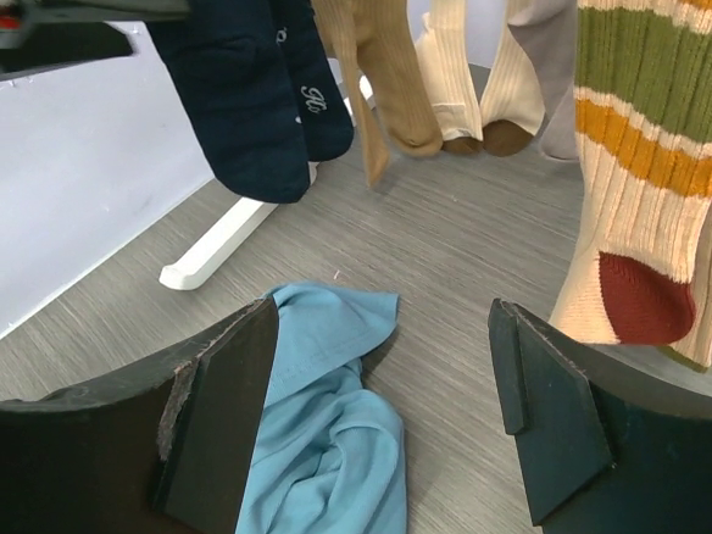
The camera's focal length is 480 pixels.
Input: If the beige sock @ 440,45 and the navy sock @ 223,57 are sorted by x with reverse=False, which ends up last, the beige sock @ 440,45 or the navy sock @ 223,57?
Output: The beige sock
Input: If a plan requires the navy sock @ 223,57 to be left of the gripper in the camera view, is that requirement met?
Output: Yes
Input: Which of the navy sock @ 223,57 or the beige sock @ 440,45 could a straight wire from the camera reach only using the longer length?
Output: The beige sock
